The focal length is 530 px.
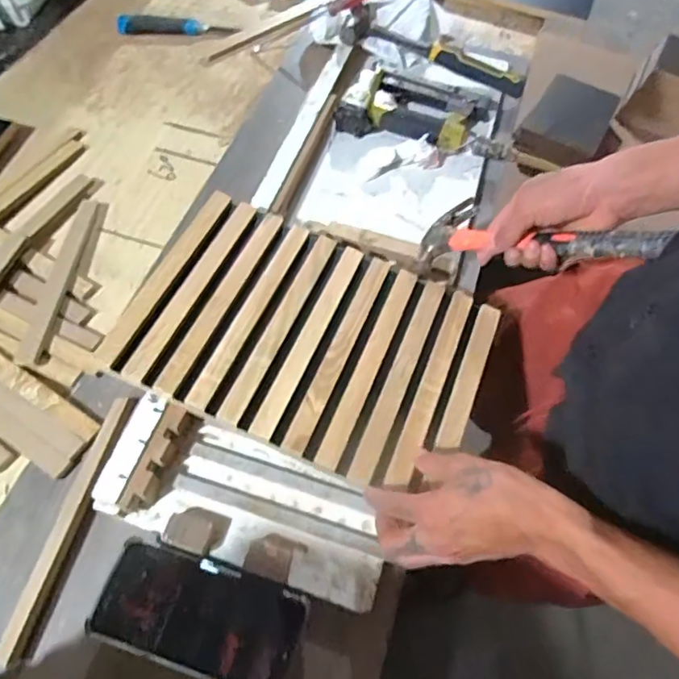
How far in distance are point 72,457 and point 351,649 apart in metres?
0.306

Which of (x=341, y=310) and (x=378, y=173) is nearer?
(x=341, y=310)

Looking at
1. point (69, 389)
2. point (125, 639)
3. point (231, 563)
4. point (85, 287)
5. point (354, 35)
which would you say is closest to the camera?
point (125, 639)

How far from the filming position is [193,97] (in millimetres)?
785

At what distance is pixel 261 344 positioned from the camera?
511mm

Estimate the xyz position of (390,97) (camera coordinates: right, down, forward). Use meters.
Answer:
(0.069, -0.328, 0.720)

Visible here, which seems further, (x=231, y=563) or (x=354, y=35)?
(x=354, y=35)

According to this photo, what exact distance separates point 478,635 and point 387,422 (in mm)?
1134

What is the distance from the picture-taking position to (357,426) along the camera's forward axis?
0.495 metres

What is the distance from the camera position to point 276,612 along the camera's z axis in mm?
430

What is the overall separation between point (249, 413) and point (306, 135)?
388 mm

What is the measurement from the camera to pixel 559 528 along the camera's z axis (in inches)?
14.33

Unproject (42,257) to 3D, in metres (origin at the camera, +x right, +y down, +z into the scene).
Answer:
(-0.347, -0.096, 0.620)

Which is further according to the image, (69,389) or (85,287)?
(85,287)

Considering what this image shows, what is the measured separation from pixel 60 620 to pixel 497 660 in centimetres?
121.2

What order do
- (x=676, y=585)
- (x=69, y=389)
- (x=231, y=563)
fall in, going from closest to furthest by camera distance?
(x=676, y=585), (x=231, y=563), (x=69, y=389)

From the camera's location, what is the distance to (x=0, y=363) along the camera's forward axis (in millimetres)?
544

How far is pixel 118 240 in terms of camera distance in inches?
25.67

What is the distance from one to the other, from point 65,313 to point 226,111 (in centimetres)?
38.0

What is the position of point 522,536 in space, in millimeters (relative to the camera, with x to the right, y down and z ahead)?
(129, 139, 376)

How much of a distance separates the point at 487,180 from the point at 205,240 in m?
0.381

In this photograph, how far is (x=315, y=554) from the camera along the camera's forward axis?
461 mm

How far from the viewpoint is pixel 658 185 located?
421 millimetres
